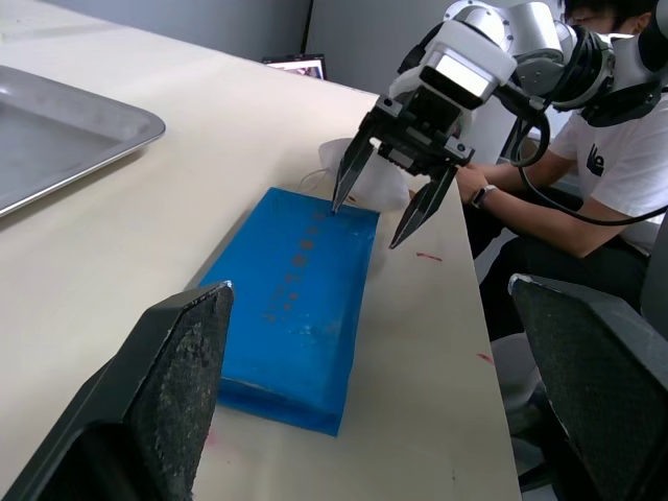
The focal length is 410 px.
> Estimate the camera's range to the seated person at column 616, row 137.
I'd estimate 830 mm.
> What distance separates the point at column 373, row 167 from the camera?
The camera is 331 mm from the point at column 373, row 167.
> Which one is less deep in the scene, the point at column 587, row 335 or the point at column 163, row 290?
That's the point at column 587, row 335.
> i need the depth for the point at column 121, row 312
Depth: 200 mm.
